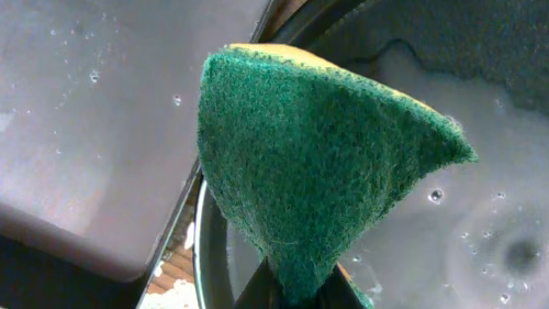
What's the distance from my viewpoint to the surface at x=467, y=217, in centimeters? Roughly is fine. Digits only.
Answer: 21
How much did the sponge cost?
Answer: I can't tell the sponge's price from a photo.
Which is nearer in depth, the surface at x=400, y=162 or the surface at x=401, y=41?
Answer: surface at x=400, y=162
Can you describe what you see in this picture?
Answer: A sponge with a green scouring side and a yellow edge is held pinched over a dark, wet, round-rimmed surface, with another dark, smooth surface with water drops beside it.
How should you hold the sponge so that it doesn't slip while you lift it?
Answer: Grip it firmly, squeezing the middle
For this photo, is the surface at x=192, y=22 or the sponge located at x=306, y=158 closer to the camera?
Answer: sponge located at x=306, y=158
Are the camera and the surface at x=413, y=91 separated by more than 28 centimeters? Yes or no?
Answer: No.
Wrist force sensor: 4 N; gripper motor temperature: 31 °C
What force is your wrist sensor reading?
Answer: My wrist force sensor reads 4 N.
